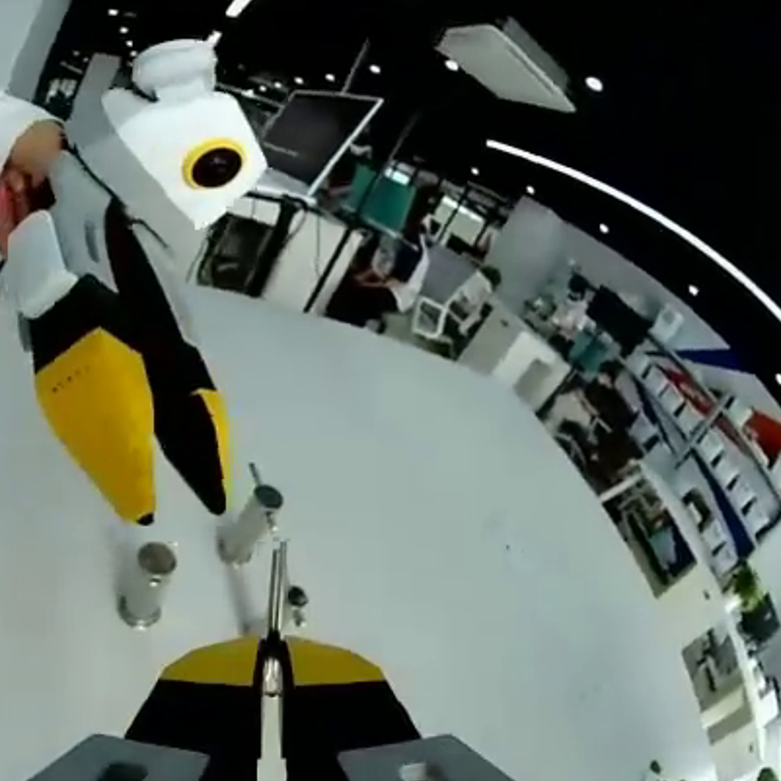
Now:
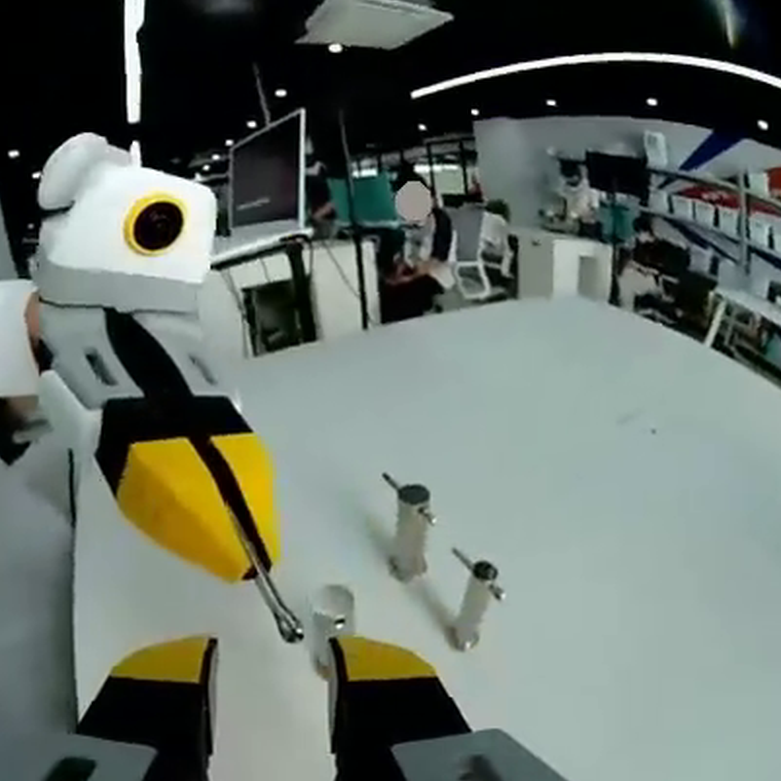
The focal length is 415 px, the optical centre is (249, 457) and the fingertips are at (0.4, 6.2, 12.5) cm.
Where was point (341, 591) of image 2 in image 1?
[169, 553]
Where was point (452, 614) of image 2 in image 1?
[253, 615]
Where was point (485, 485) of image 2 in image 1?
[335, 514]
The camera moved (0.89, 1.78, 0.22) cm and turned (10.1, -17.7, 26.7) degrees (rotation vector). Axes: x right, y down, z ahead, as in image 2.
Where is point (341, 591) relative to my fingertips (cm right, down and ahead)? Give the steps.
Match in image 1: (169, 553)
Lens distortion: small
Without the rotation = (169, 553) rotated by (-10.1, 17.7, -26.7) degrees = (366, 630)
Disparity in y = 630 - 591 = 39 px
Pixels from centre = 630 - 457 = 173 px
Depth = (focal length * move down - pixels from centre * move ahead) / disparity = (415 * 1.78 - 173 * 0.22) / 39 = (738.7 - 38.06) / 39 = 700.64 / 39 = 18.0 cm
Right of the camera: about 4.2 cm
Down from the camera: about 6.2 cm
From the fingertips = (right, down, depth) - fingertips = (4.2, 6.2, 18.0) - (0.4, 6.2, 12.5) = (3.8, 0.0, 5.5) cm
Between the fingers? no
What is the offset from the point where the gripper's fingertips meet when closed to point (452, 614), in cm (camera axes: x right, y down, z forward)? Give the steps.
Match in image 1: (253, 615)
Lens distortion: too large to triangulate
Depth: about 21.5 cm
Right of the camera: about 12.2 cm
Down from the camera: about 9.5 cm
From the fingertips = (right, down, depth) - fingertips = (12.2, 9.5, 21.5) - (0.4, 6.2, 12.5) = (11.8, 3.3, 9.0) cm
Between the fingers? no
